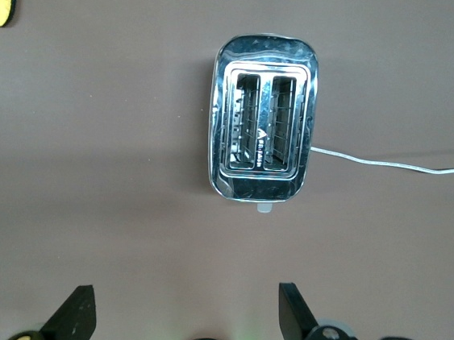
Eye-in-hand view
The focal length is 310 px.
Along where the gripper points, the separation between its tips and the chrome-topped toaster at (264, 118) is 12.1 in.
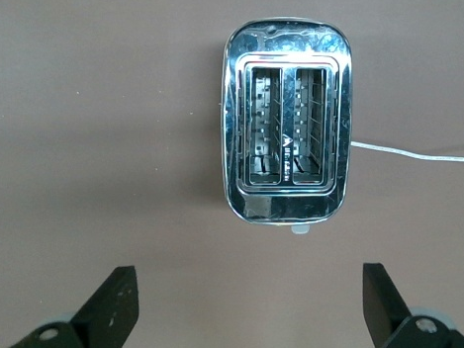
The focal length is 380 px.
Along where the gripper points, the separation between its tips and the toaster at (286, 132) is 11.5 in.
